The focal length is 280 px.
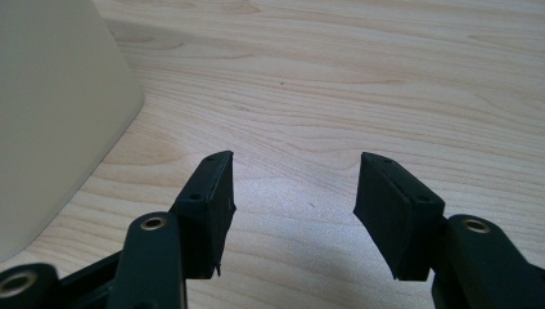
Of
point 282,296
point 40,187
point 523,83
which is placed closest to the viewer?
point 282,296

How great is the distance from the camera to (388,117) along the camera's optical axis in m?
0.175

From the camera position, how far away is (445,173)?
150 millimetres

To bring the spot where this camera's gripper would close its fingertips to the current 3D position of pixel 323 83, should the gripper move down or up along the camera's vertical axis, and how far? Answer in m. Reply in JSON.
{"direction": "up", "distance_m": 0.057}

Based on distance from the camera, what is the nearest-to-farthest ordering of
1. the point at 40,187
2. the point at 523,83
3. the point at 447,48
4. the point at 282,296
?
the point at 282,296 → the point at 40,187 → the point at 523,83 → the point at 447,48

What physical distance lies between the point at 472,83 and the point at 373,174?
0.485 feet

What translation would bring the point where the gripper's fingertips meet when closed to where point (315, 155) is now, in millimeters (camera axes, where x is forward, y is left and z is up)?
(52, -17, 6)

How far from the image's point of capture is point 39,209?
5.84 inches

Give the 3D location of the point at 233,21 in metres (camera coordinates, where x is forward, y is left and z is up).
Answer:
(0.253, 0.035, 0.120)

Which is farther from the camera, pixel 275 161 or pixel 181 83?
pixel 181 83

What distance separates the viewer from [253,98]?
19.5 centimetres

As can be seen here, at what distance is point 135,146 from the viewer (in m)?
0.182

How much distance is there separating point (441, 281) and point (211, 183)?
64 mm

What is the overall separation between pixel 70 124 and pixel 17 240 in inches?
2.56

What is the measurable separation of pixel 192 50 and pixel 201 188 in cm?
19.0

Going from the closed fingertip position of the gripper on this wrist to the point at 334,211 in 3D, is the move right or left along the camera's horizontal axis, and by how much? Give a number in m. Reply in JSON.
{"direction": "right", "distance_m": 0.024}

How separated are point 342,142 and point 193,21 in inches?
7.40

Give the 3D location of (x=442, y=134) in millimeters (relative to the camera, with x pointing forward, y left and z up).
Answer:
(164, -101, 12)

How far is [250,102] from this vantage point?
193 mm

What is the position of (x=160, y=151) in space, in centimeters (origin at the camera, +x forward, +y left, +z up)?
(17.8, 7.1, 0.2)

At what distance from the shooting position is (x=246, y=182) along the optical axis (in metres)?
0.159

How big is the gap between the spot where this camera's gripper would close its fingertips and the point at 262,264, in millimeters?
53

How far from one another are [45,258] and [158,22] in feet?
0.708

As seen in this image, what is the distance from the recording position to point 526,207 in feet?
0.446

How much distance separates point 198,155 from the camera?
6.82 inches

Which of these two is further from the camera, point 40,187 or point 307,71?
point 307,71

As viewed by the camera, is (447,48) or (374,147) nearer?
(374,147)
